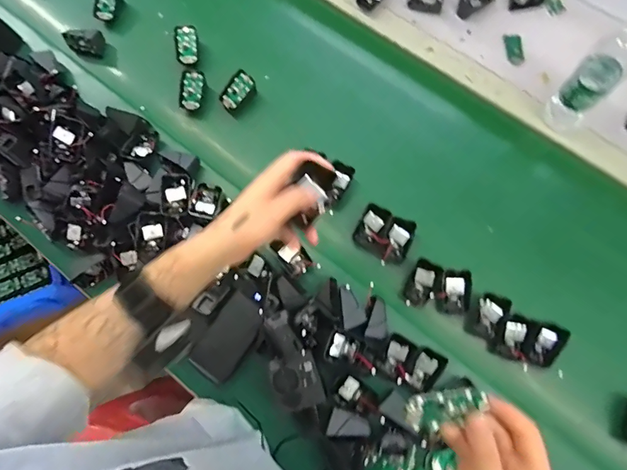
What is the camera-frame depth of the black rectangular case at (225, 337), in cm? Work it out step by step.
Edge pixels: (256, 303), (203, 374)
True size across the line of sight ≈ 13.8 cm
Size in the image = √((256 − 203)² + (374 − 303)²) = 89 px
Focal length ≈ 410 px
Depth = focal length × true size / size in the image = 410 × 13.8 / 89 = 63.6 cm
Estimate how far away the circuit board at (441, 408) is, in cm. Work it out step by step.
Edge pixels: (405, 419), (488, 399)
True size across the line of sight ≈ 6.4 cm
Size in the image = √((488 − 405)² + (419 − 399)²) = 85 px
Depth = focal length × true size / size in the image = 410 × 6.4 / 85 = 30.9 cm
